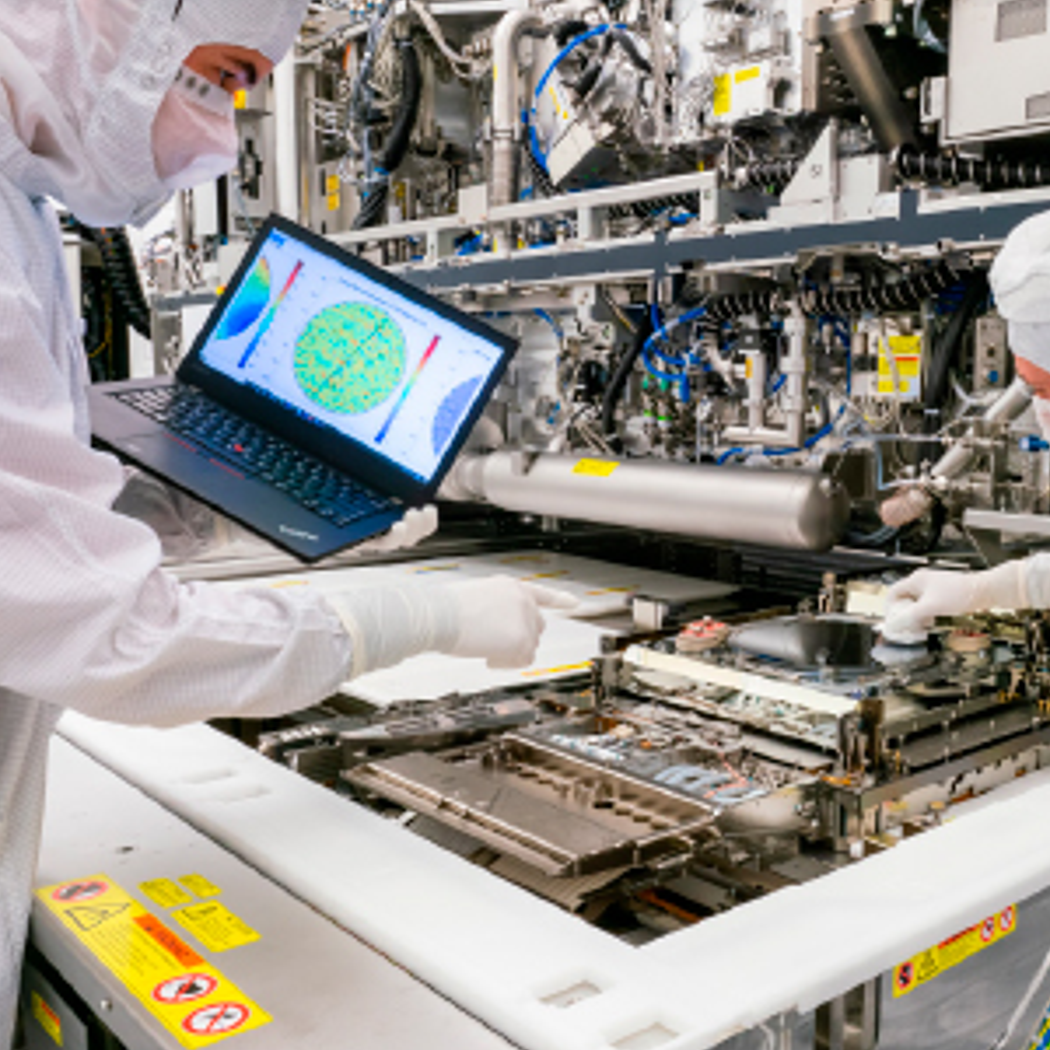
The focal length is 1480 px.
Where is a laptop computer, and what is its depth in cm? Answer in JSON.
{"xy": [309, 397], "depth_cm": 142.7}
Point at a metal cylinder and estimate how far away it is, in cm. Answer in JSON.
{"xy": [663, 498], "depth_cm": 189.4}
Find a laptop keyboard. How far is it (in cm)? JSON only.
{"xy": [257, 453], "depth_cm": 137.0}
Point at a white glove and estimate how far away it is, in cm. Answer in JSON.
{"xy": [1006, 589], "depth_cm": 145.0}
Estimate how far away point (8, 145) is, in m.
0.949
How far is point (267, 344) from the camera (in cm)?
146.9
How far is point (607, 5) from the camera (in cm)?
212.7
